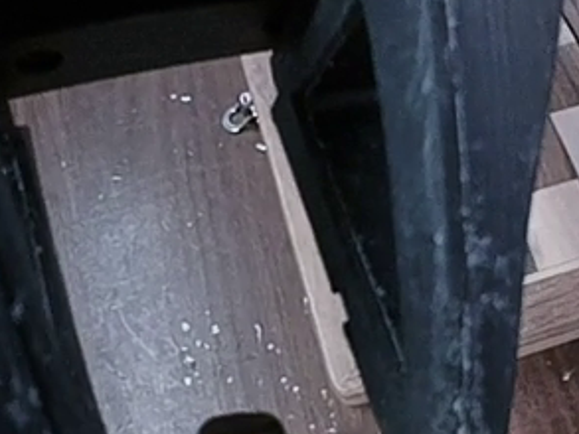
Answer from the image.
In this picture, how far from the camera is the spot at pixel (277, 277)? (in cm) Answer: 27.9 cm
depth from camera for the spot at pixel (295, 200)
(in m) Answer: 0.265 m
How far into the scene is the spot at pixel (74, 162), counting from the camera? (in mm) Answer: 324 mm
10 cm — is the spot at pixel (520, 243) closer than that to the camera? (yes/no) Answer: yes
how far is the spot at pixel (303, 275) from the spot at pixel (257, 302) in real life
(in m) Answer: 0.032 m
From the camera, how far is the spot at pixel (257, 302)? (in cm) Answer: 27.6 cm
